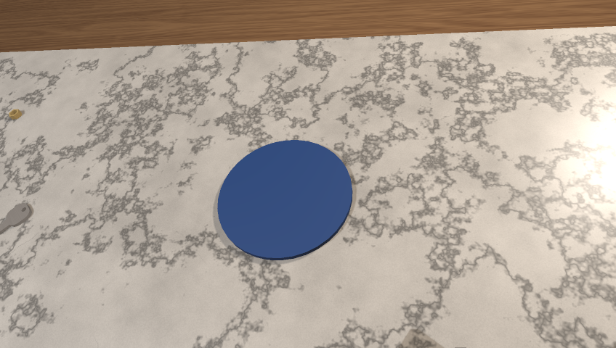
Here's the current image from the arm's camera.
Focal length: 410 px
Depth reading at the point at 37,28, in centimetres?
That's 179 cm.
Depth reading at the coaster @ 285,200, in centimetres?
That's 30 cm.
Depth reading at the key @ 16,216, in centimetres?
That's 34 cm.
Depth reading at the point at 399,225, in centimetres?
That's 28 cm.
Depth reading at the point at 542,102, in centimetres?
That's 31 cm.
